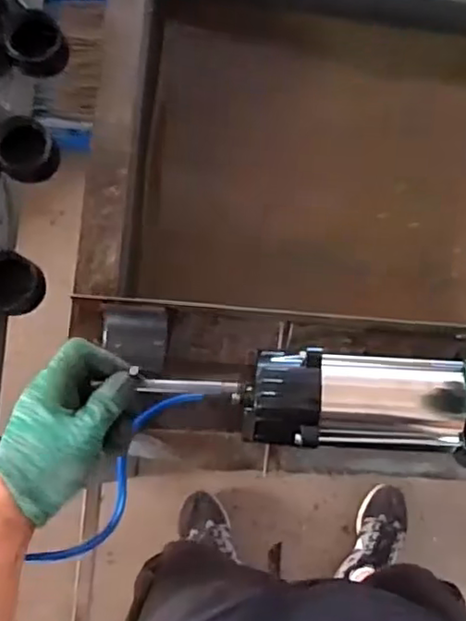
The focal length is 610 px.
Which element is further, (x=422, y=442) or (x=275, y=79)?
(x=275, y=79)

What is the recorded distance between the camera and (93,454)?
0.478 metres

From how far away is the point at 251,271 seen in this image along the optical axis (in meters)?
0.869

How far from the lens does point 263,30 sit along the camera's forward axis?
2.733ft

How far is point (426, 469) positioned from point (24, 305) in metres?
0.426

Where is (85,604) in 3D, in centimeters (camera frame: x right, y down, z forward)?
(-27.9, 57.0, 117.2)

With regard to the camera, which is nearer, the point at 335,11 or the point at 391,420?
the point at 391,420

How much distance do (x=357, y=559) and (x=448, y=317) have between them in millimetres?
679

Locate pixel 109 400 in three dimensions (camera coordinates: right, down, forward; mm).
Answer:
(-95, 74, 496)

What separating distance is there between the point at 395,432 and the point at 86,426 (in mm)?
262

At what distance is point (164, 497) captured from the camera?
1410mm

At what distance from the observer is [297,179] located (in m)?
0.875

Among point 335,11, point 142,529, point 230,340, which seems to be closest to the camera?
point 230,340

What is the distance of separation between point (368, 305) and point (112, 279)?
381 mm

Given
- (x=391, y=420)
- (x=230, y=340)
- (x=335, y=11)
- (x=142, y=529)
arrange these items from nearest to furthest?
1. (x=391, y=420)
2. (x=230, y=340)
3. (x=335, y=11)
4. (x=142, y=529)

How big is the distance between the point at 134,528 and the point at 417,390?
1034mm

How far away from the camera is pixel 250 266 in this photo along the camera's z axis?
87.0cm

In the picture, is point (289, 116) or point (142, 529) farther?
point (142, 529)

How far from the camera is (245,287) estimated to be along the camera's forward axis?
0.864 meters

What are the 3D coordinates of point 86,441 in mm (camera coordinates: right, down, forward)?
(-108, 101, 471)

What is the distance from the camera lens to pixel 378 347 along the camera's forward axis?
0.641 metres

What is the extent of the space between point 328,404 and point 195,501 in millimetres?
892

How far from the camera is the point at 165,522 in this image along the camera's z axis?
140.4 cm
